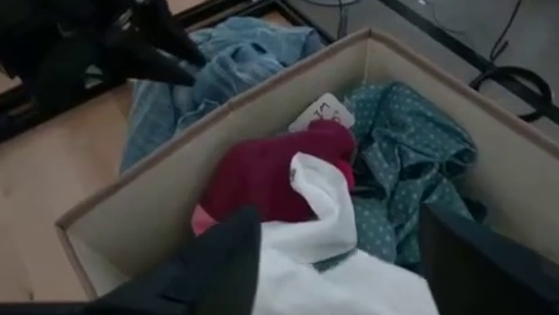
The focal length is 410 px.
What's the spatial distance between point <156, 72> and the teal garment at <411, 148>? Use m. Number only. 0.236
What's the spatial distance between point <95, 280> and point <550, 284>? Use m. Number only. 0.256
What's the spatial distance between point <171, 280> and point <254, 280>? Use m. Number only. 0.036
